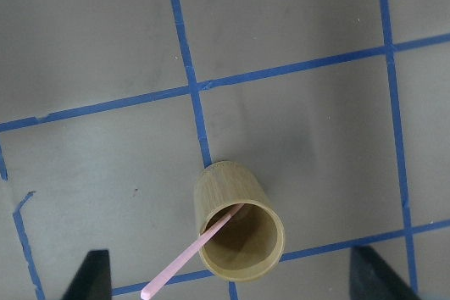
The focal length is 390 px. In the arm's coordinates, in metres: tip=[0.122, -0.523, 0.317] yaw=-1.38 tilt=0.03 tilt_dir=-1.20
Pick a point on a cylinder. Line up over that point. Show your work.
Cylinder: at (244, 250)
Spot straight below the gripper: (201, 134)
Error right in the image: about 0.040 m
Error up in the image: about -0.113 m
Image right, in the arm's axes = (cos(yaw), sin(yaw)) = (cos(-1.38), sin(-1.38)) = (0.190, -0.982)
Image up, in the arm's axes = (-sin(yaw), cos(yaw)) = (0.982, 0.190)
Move = error right * image right + error up * image up = 0.040 * (0.190, -0.982) + (-0.113) * (0.982, 0.190) = (-0.103, -0.061) m
Target = tip + move = (0.122, -0.523) + (-0.103, -0.061) = (0.019, -0.584) m
Distance to move = sqrt((-0.103)^2 + (-0.061)^2) = 0.120 m
Lined up already (within 0.02 m)? 0.120 >= 0.02, so no
